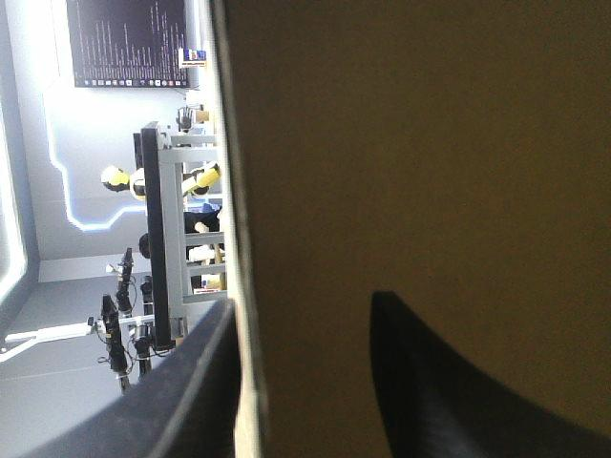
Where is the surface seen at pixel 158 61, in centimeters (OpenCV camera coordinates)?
(-148.4, -148.9, 490.7)

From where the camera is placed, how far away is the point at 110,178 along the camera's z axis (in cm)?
366.1

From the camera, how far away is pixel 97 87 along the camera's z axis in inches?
189.33

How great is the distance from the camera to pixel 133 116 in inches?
193.35

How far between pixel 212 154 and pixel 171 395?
5.484 feet

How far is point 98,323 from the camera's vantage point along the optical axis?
1951 millimetres

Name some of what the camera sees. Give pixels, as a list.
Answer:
- box (429, 143)

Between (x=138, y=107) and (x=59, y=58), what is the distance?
0.840 meters

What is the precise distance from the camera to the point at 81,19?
4675mm

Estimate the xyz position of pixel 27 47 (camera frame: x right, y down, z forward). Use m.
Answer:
(-2.631, -1.520, 4.575)

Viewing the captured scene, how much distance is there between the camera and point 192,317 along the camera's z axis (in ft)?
6.133

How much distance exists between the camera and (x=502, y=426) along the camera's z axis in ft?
0.209

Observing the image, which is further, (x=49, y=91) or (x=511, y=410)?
(x=49, y=91)

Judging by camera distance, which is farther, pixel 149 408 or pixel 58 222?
pixel 58 222

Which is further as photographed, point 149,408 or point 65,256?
point 65,256

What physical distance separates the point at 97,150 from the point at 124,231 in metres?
0.911

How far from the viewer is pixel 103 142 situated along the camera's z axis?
4934 millimetres
